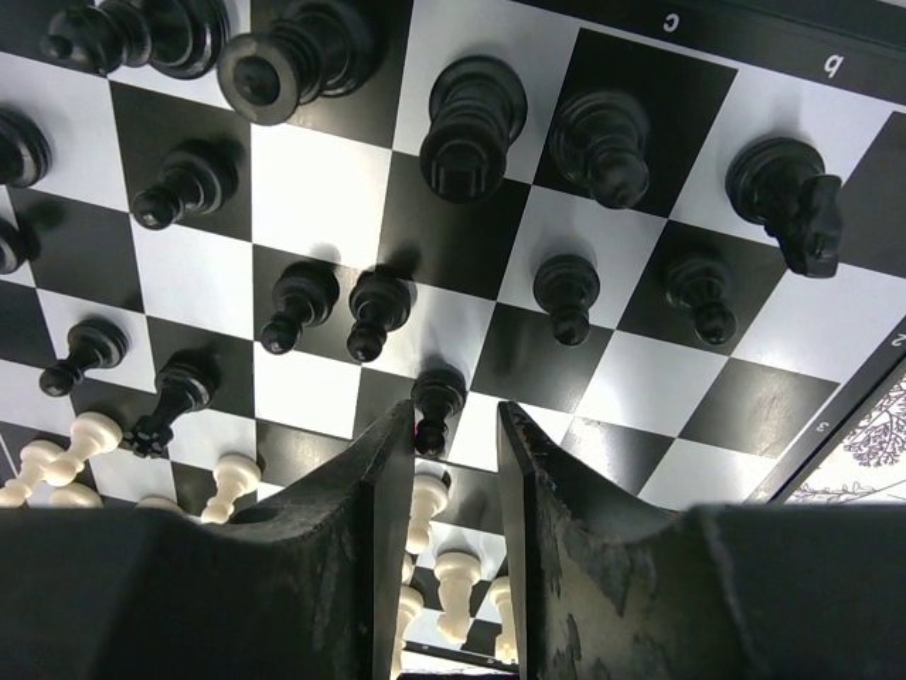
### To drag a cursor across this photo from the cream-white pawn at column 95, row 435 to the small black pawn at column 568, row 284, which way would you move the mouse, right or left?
right

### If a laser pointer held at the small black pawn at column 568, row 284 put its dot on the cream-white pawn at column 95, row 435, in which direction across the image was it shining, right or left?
left

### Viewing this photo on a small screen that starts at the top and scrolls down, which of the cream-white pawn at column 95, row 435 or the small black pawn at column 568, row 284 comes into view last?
the cream-white pawn

